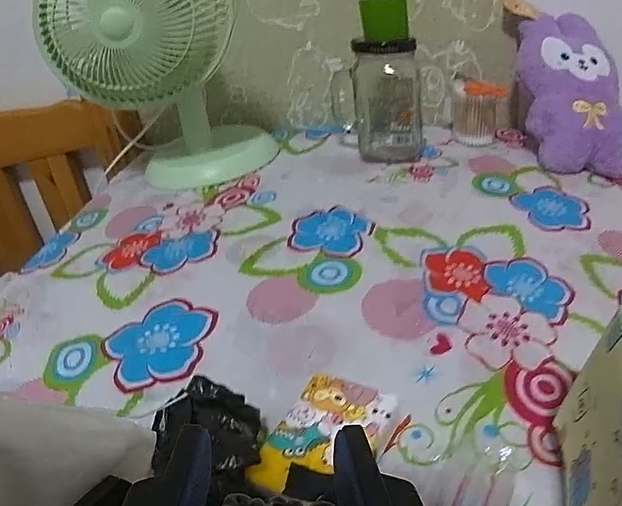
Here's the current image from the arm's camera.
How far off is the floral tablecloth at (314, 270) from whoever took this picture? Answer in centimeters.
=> 37.3 cm.
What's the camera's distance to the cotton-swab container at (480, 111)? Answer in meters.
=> I'd estimate 0.537 m.
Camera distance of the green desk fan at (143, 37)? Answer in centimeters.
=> Close to 40.7 cm.
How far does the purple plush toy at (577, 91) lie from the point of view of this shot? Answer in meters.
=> I'd estimate 0.461 m.
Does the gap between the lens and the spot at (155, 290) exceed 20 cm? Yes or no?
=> yes
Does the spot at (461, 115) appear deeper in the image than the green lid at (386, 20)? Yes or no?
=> yes
